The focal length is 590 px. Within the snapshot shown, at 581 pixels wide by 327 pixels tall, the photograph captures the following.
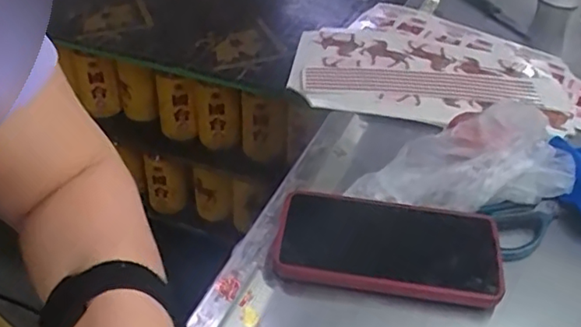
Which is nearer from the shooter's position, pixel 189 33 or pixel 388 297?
pixel 388 297

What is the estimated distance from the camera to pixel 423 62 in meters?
0.689

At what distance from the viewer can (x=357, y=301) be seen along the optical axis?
426mm

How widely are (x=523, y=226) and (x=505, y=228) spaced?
2.2 centimetres

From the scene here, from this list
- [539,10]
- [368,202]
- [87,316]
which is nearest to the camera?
[87,316]

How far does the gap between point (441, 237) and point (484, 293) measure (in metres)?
0.058

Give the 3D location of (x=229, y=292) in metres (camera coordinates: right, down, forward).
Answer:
(-0.044, 0.092, 0.420)

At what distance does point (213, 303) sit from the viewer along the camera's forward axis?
1.357ft

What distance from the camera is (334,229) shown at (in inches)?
18.30

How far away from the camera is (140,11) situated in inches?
50.27

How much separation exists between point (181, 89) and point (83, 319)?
0.916 meters

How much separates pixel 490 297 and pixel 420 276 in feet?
0.167

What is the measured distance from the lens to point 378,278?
423 mm

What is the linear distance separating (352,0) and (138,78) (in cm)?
52.0

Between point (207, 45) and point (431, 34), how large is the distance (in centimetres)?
57.1

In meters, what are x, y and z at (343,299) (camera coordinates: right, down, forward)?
(0.038, 0.099, 0.427)

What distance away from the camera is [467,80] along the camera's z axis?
26.34 inches

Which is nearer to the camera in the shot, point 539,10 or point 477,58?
point 477,58

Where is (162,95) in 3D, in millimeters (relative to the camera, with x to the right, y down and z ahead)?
(-258, -137, 1184)

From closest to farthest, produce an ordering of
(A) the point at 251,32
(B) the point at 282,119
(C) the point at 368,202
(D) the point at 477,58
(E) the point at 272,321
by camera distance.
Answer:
(E) the point at 272,321, (C) the point at 368,202, (D) the point at 477,58, (B) the point at 282,119, (A) the point at 251,32

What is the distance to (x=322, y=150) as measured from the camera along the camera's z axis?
22.01 inches

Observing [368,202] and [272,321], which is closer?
[272,321]

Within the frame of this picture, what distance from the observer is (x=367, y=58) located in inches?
27.15
